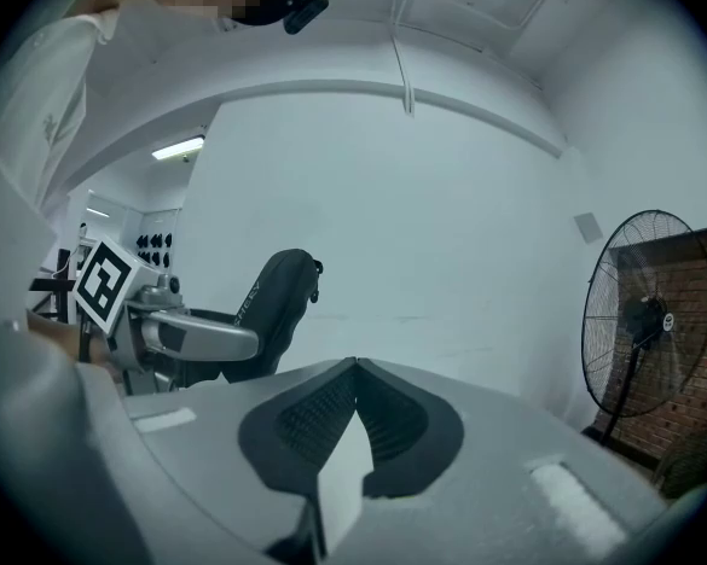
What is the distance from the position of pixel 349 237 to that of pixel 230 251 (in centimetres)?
44.7

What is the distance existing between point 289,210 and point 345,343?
1.669 ft

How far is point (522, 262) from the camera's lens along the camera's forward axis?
666mm

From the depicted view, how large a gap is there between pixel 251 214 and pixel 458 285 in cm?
82.5

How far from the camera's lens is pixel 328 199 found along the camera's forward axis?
62.0cm

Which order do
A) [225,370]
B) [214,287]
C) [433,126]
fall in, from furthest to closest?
1. [433,126]
2. [214,287]
3. [225,370]

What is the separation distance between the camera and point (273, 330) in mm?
161

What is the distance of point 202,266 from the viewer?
59.3 centimetres

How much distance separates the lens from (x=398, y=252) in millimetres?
632

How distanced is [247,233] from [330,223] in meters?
0.311

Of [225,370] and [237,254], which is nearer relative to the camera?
[225,370]

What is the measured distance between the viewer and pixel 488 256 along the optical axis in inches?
25.78

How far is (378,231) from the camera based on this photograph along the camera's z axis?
629 mm

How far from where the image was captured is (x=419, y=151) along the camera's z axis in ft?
2.113

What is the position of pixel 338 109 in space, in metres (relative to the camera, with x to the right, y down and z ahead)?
(-0.070, -0.774, 0.624)

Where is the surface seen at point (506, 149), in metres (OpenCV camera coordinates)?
(0.849, -0.732, 0.678)

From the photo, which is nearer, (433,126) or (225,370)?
(225,370)

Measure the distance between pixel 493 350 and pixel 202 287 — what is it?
120.9 cm

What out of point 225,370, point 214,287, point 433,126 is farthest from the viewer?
point 433,126

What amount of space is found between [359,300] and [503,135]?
1230 millimetres

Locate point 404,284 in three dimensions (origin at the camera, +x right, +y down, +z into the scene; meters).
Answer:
(0.179, 0.007, 0.631)

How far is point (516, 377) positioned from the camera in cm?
65.0
